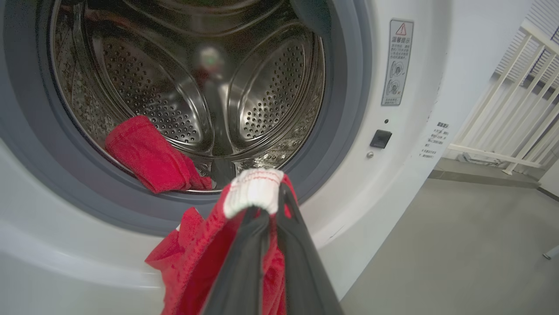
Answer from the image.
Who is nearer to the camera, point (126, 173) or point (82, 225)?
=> point (82, 225)
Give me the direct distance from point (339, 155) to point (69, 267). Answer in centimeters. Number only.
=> 35.0
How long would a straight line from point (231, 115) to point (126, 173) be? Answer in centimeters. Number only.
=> 31.5
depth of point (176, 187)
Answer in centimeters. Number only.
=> 27.4
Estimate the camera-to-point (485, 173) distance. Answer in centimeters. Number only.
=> 149.7
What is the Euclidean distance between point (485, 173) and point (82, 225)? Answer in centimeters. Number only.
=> 213.0
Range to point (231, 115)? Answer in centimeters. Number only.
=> 53.2
